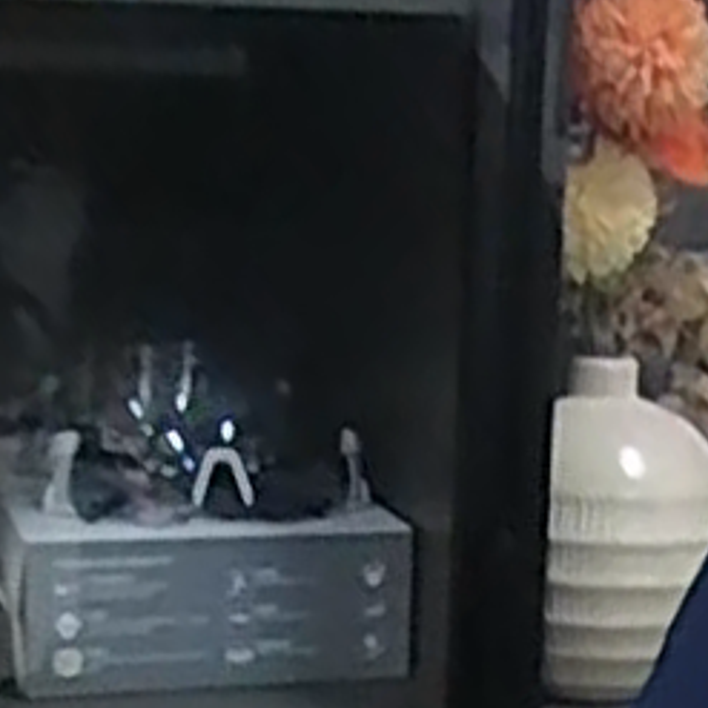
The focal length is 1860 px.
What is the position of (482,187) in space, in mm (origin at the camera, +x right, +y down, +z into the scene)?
(51, -65, 739)

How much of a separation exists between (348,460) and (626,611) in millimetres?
157

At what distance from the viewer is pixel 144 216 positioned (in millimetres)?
1297

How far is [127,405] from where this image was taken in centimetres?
100.2

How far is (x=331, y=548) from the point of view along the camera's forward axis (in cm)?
84.2

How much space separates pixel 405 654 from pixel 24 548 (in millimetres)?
183

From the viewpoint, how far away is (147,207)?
1.274m

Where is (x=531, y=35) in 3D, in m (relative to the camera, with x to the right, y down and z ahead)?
(0.069, -0.123, 0.736)

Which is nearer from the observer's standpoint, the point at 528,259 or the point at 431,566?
the point at 528,259

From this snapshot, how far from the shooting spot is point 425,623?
864 mm

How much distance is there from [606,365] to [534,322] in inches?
4.13

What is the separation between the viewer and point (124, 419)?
3.326 ft

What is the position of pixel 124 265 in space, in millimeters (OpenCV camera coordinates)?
(-166, -64, 1361)

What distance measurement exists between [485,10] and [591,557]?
0.237 m

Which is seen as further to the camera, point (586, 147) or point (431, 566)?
point (431, 566)

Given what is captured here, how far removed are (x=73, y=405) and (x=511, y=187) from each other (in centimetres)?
35.9

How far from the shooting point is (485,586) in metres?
0.761

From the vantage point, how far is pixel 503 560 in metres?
0.763

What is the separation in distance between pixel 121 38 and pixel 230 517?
11.65 inches

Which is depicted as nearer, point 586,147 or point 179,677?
point 586,147

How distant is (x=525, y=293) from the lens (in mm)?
747
